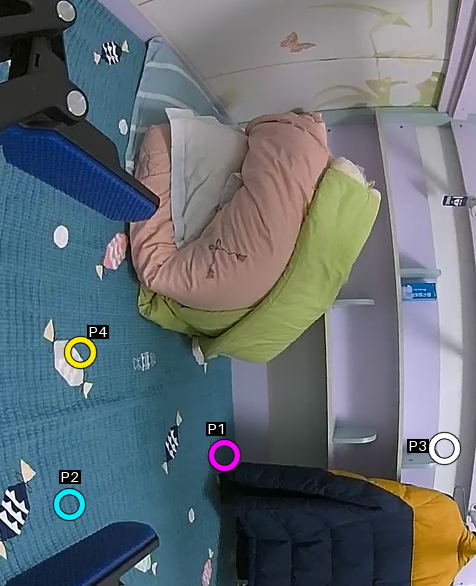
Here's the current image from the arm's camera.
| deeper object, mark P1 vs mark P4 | mark P1 |
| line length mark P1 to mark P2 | 31 inches |
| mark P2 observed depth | 23 inches |
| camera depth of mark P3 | 46 inches |
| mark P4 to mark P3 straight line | 50 inches |
